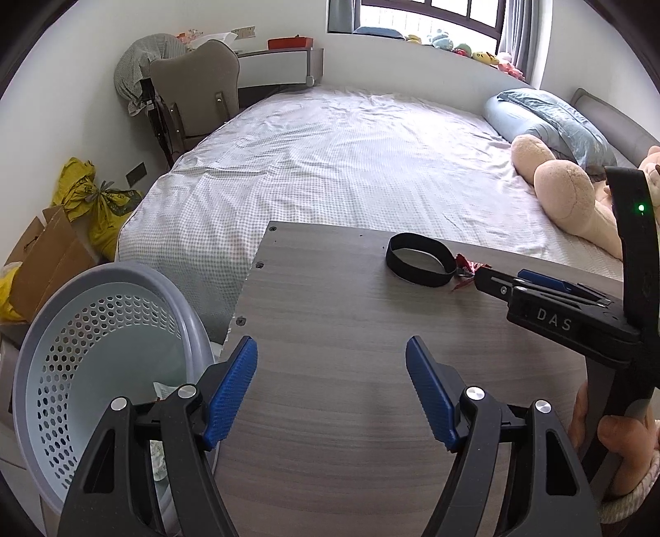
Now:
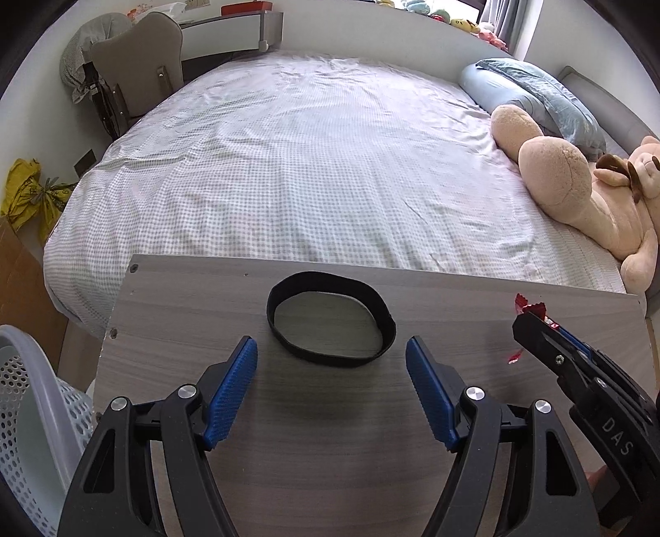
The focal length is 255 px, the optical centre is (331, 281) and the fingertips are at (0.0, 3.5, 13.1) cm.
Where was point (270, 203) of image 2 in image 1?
[346, 210]
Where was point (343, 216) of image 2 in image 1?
[401, 223]
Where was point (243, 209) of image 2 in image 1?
[327, 213]
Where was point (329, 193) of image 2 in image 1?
[389, 207]
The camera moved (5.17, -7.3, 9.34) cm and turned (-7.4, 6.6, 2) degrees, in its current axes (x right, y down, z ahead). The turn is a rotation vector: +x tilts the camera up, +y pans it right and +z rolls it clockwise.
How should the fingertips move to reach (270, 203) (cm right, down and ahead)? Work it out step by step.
In image 1: (346, 210)
Lens distortion: too large to triangulate
Depth ≈ 30.6 cm
Right of the camera ≈ -7.7 cm
Down from the camera ≈ -10.0 cm
Offset = (right, down, depth) − fingertips = (-7.7, -10.0, 30.6) − (0.0, 3.5, 13.1) = (-7.7, -13.5, 17.5) cm
Between the fingers? no
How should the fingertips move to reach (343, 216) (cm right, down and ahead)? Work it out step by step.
In image 1: (401, 223)
Lens distortion: too large to triangulate
Depth ≈ 31.0 cm
Right of the camera ≈ 1.5 cm
Down from the camera ≈ -8.1 cm
Offset = (right, down, depth) − fingertips = (1.5, -8.1, 31.0) − (0.0, 3.5, 13.1) = (1.5, -11.6, 17.9) cm
Between the fingers? no
